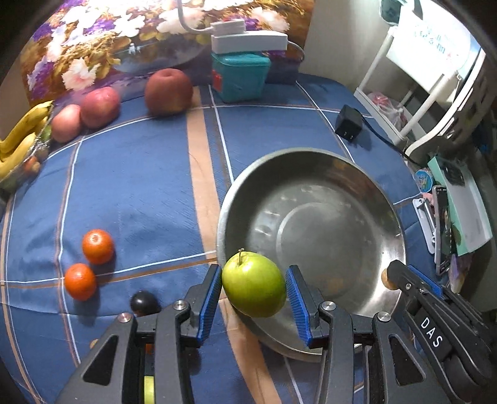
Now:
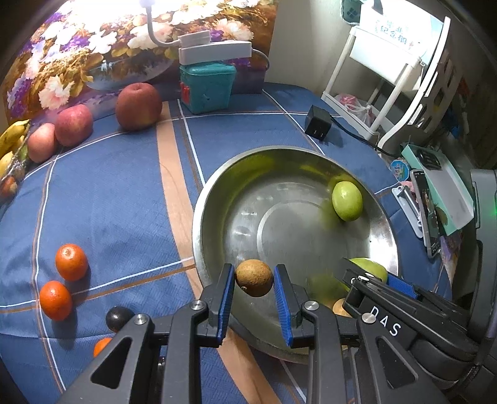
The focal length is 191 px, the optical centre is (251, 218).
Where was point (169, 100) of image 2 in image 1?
[200, 86]
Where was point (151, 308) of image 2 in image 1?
[173, 295]
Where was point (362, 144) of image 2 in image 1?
[390, 149]
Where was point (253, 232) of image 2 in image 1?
[274, 232]
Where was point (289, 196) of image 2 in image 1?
[313, 198]
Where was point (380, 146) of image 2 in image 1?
[408, 153]
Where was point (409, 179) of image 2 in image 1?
[431, 192]
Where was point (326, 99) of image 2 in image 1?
[358, 97]
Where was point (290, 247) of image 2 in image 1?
[307, 249]
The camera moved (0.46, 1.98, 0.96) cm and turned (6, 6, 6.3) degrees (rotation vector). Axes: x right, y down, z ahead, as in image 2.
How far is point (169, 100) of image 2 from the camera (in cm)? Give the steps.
Match in image 1: (200, 86)
Lens distortion: too large to triangulate
Depth ≈ 29.6 cm
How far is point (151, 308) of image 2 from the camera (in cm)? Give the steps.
Match in image 1: (173, 295)
Lens distortion: too large to triangulate
Depth ≈ 13.5 cm
